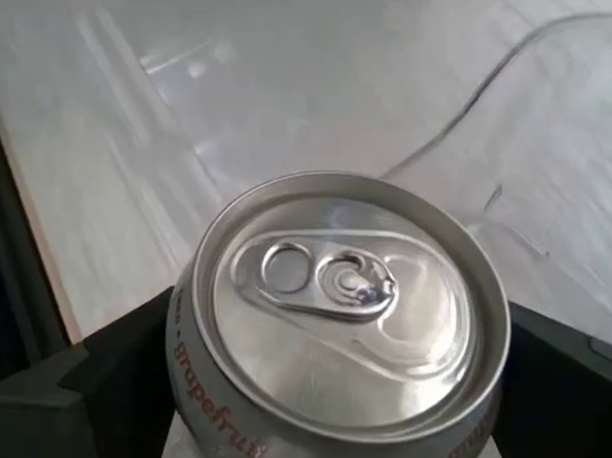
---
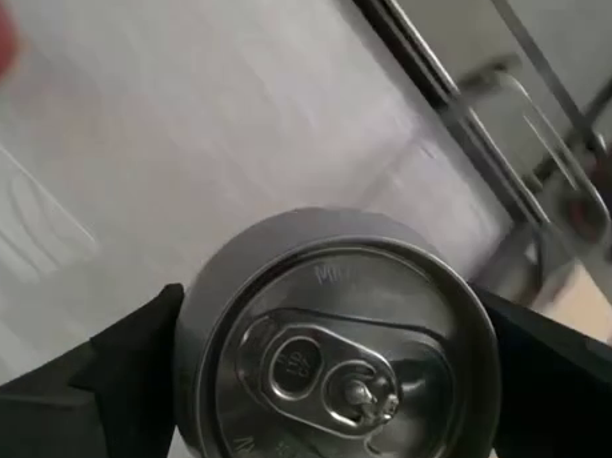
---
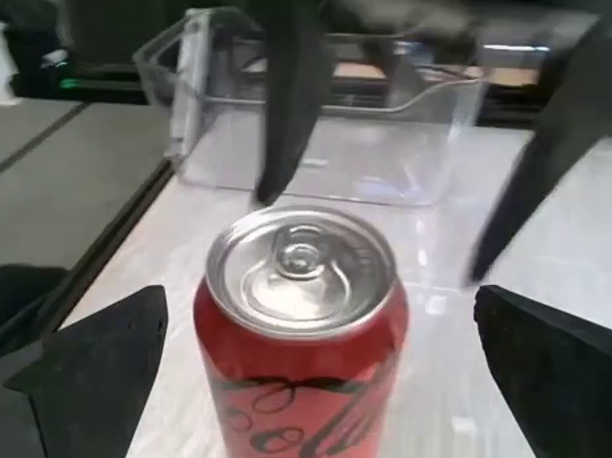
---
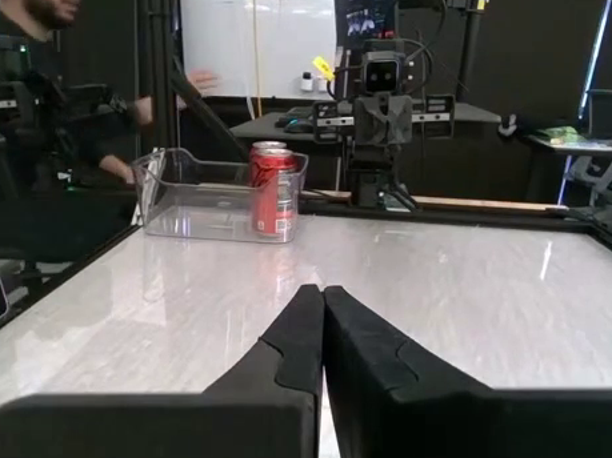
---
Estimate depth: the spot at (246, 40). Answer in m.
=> Approx. 2.945 m
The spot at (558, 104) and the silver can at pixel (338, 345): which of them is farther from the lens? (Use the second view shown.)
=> The spot at (558, 104)
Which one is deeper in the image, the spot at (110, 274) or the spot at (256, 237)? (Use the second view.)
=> The spot at (110, 274)
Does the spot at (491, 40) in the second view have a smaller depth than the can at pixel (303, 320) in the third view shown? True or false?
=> False
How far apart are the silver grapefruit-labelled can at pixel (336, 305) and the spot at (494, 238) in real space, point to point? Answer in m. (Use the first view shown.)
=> Approx. 0.179 m
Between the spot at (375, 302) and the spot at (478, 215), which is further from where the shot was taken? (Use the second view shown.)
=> The spot at (478, 215)
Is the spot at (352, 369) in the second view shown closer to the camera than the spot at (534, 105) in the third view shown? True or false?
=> True
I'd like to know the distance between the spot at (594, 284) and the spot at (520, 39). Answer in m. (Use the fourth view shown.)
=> Approx. 2.880 m
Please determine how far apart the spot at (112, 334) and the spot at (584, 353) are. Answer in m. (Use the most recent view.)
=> Approx. 0.450 m
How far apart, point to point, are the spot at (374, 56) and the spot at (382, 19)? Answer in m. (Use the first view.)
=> Approx. 0.031 m
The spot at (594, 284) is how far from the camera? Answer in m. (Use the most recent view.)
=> Approx. 0.567 m
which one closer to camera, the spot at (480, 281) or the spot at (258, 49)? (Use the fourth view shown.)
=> The spot at (480, 281)
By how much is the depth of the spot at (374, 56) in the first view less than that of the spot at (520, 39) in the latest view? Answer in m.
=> 2.636 m
